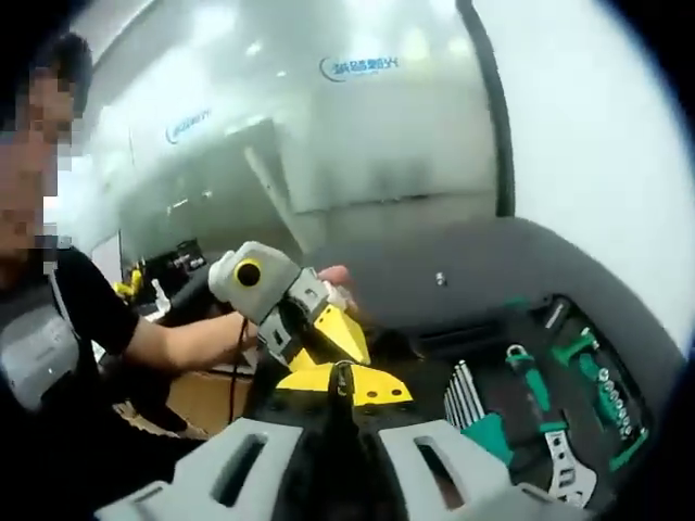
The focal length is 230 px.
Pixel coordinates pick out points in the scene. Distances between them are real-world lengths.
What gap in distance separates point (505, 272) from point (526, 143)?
0.449 metres

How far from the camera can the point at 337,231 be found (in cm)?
78.1

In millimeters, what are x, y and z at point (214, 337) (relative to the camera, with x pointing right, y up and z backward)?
(-198, -117, -294)

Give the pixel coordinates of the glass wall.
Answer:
[358, 67]

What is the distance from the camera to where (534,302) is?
0.216 m

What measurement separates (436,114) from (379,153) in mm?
228

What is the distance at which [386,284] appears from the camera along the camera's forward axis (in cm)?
40.2

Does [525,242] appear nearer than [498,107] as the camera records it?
Yes

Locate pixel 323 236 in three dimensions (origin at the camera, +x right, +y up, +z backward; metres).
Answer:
(-0.077, 0.082, -0.792)

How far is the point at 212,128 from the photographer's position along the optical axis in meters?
0.625

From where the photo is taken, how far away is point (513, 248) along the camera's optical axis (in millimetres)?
410

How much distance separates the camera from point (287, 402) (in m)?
0.069

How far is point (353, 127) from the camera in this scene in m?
0.615

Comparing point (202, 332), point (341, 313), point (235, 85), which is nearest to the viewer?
point (341, 313)

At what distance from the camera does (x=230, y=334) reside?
29.7cm

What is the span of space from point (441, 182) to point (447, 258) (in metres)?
0.351

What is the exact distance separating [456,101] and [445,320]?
2.184 ft

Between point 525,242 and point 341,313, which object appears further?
point 525,242
